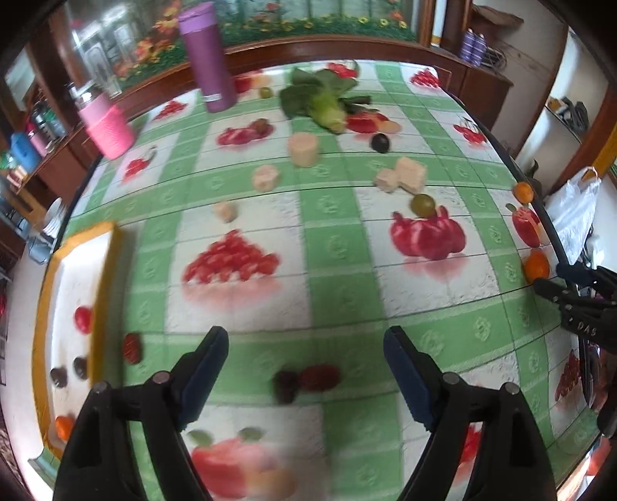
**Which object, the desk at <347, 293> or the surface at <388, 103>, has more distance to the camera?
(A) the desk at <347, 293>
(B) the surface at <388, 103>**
(B)

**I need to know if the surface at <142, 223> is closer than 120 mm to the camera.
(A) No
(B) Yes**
(A)

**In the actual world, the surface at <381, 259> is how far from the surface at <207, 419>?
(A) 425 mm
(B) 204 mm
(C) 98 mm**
(B)

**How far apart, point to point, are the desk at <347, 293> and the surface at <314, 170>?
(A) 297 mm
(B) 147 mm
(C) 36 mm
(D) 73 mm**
(B)

